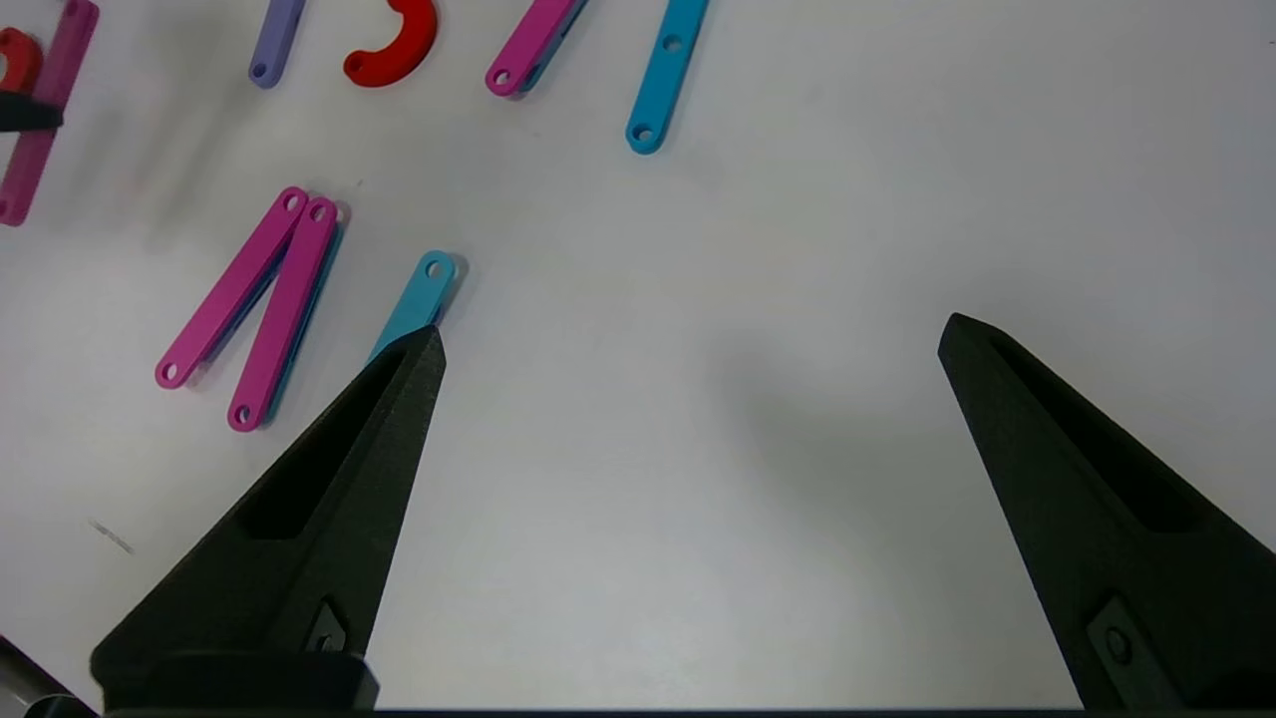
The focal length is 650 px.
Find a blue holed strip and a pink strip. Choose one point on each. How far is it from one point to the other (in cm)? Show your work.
Blue holed strip: at (675, 33), depth ≈ 32.3 cm
Pink strip: at (312, 237), depth ≈ 34.2 cm
Offset in the image plane ≈ 21.5 cm
Depth offset = 34.2 − 32.3 = 1.9 cm
Straight-line distance = √(offset in the image plane² + depth offset²) = √(21.5² + 1.9²) = 21.6 cm
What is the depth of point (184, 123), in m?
0.401
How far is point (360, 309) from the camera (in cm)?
33.9
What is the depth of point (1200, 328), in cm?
24.9
